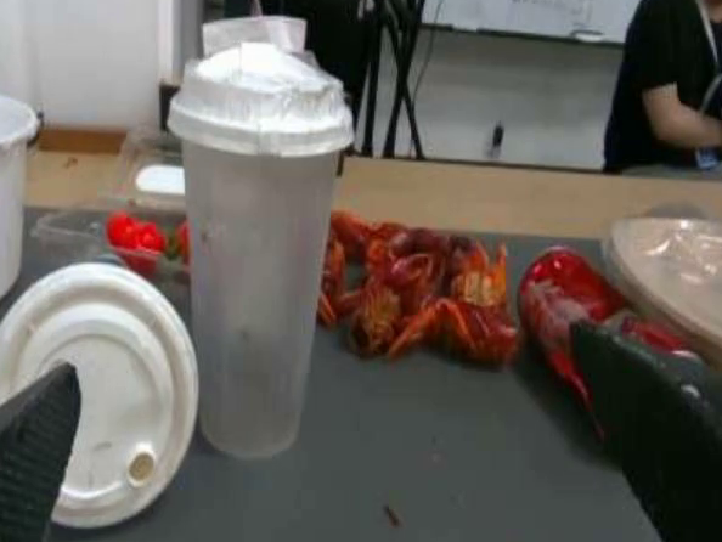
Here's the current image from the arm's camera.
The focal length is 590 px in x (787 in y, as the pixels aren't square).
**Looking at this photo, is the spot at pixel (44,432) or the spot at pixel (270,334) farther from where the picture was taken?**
Probably the spot at pixel (270,334).

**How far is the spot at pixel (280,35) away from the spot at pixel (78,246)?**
~360 mm

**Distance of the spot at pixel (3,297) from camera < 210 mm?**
No.

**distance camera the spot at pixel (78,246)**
Roughly 429 mm.

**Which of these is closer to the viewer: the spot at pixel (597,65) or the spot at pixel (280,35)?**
The spot at pixel (280,35).

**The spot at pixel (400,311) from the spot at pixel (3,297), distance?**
My estimate is 283 mm.

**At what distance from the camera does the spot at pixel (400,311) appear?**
Roughly 423 mm from the viewpoint.

